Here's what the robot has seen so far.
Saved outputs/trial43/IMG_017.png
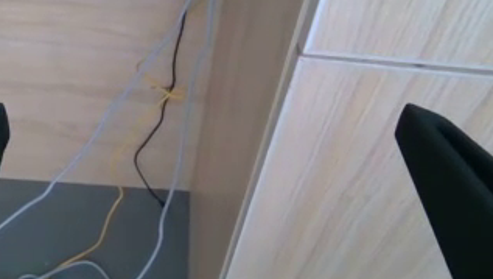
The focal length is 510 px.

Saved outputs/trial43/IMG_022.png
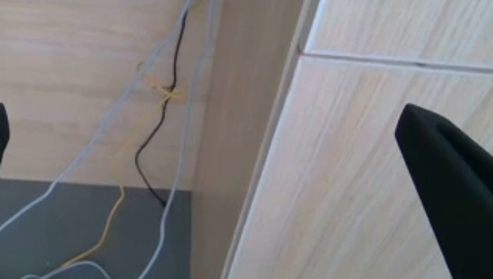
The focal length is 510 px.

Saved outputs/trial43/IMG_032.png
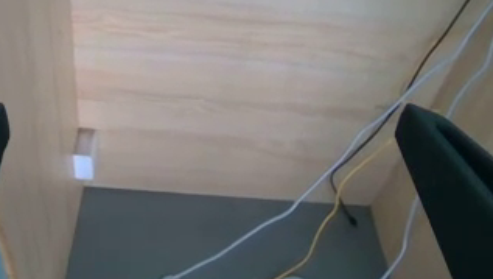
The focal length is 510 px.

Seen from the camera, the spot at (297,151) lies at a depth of 1217 mm.
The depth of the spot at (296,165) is 1248 mm.
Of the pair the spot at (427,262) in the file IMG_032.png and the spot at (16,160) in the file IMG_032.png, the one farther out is the spot at (427,262) in the file IMG_032.png.
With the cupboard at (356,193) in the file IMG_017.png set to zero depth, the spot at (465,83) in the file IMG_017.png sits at -97 mm.
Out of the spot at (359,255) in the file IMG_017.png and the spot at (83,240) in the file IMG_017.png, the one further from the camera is the spot at (83,240) in the file IMG_017.png.
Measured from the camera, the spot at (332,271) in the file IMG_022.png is 631 mm away.
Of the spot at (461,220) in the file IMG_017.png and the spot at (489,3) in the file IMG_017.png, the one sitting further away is the spot at (489,3) in the file IMG_017.png.
